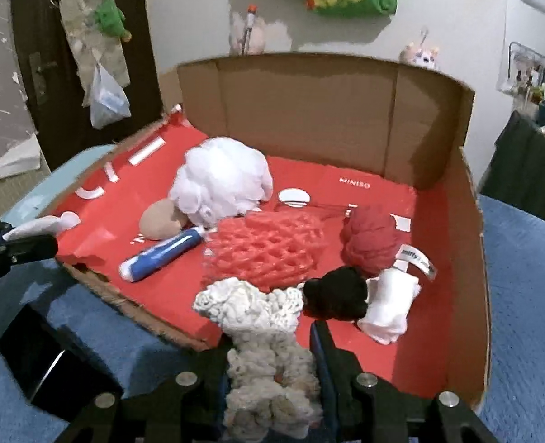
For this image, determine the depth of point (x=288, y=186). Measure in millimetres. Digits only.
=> 302
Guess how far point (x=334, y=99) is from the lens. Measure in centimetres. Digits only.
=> 27.7
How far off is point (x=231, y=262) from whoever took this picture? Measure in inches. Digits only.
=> 6.3
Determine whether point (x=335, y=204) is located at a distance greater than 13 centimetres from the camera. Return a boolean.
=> true
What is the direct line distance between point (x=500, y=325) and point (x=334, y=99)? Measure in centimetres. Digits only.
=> 26.9
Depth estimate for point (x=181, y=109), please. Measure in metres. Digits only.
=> 0.355
